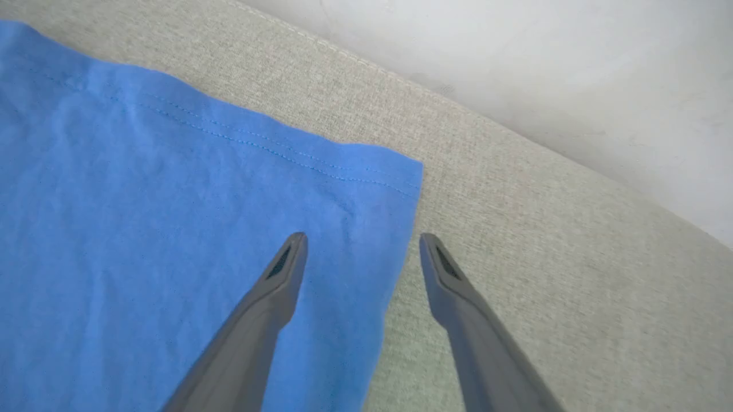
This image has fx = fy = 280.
Question: When you look at this picture and think about how far things are from the camera, which would you say is nearer, point x=609, y=237 or point x=143, y=95?
Answer: point x=143, y=95

Question: Estimate the distance between the camera and point x=358, y=197. [inches] Just the number.
Answer: 5.7

Question: Straight-line distance, point x=609, y=237 to point x=515, y=46? [inches] Just the number.
Answer: 6.4

Question: From the camera's point of view, is point x=574, y=309 more than 3 inches away?
Answer: yes

Question: does point x=515, y=46 sit closer to the lens than point x=580, y=137 does
Answer: yes

